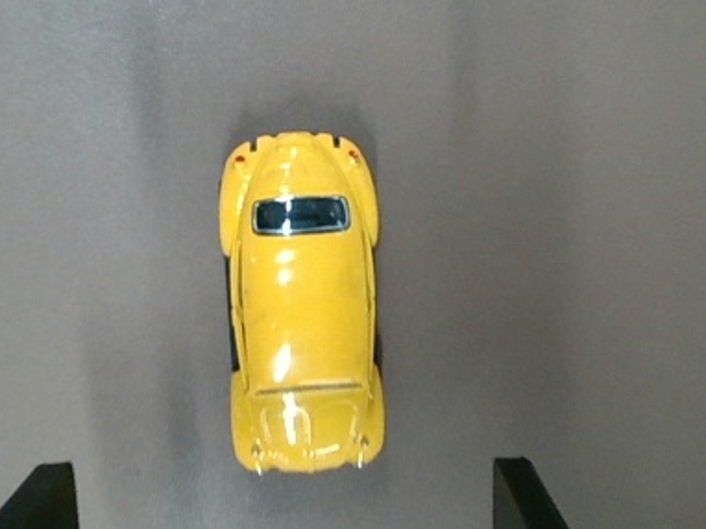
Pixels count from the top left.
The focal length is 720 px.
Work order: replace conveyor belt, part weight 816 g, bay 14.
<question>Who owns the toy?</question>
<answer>Can't tell from the photo.</answer>
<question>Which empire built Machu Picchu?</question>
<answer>The Inca Empire.</answer>
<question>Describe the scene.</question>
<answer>A small, glossy toy car lies on a plain grey surface, seen from above. Two dark gripper fingers show at the bottom edge of the view. Nothing else is on the surface.</answer>
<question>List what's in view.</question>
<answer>A yellow toy car, grey surface, two dark gripper fingers.</answer>
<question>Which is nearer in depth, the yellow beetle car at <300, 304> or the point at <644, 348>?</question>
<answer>The yellow beetle car at <300, 304>.</answer>
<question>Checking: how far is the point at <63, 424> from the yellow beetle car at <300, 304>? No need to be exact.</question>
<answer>About 4 inches.</answer>
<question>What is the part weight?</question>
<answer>The part weight is 816 g.</answer>
